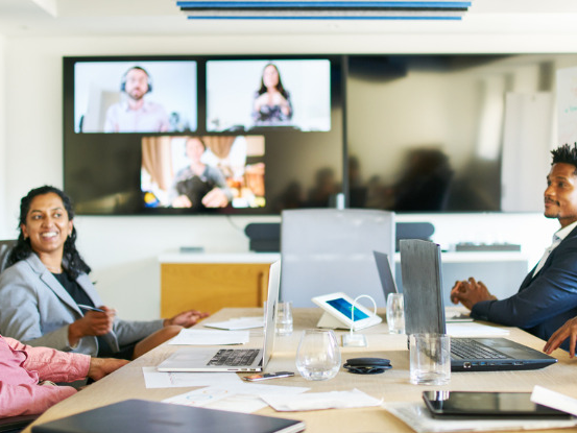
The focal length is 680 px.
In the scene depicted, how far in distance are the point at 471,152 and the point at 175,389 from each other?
394cm

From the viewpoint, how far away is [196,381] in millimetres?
1466

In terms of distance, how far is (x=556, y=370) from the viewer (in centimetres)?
153

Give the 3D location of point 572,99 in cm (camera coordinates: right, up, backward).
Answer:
(183, 75, -430)

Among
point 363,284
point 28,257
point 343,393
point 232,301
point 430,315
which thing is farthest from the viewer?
point 232,301

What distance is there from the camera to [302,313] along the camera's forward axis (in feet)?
8.93

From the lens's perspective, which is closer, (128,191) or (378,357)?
(378,357)

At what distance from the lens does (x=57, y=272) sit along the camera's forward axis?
9.30 feet

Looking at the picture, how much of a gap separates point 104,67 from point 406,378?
417cm

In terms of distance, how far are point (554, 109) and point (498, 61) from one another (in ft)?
1.77

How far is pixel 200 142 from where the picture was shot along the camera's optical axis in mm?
4976

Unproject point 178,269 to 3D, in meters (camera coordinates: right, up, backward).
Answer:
(-0.74, -0.36, -4.63)

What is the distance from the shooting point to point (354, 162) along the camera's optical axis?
497 centimetres

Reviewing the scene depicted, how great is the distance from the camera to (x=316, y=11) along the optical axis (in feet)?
13.6

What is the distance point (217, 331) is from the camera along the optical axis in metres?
2.20

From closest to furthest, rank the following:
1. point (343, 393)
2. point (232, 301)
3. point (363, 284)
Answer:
point (343, 393) → point (363, 284) → point (232, 301)

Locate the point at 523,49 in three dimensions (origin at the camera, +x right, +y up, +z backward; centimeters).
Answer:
(175, 125, -500)

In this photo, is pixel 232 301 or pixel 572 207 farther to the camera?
pixel 232 301

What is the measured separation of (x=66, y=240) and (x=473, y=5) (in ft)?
9.92

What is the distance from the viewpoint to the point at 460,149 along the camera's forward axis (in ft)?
16.1

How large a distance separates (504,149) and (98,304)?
3216 millimetres

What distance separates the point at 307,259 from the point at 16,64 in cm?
315
